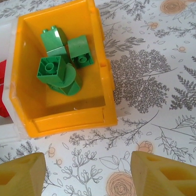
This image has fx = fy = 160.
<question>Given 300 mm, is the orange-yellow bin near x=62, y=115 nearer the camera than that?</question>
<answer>Yes.</answer>
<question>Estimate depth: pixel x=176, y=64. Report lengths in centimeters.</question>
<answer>25.1</answer>
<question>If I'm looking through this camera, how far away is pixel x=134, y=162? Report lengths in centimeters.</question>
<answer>9.0</answer>
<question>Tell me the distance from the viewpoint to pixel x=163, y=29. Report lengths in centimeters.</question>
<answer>28.0</answer>
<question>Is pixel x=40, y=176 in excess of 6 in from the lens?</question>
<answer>No.</answer>
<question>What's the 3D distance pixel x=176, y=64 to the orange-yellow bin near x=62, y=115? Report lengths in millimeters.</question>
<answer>183</answer>
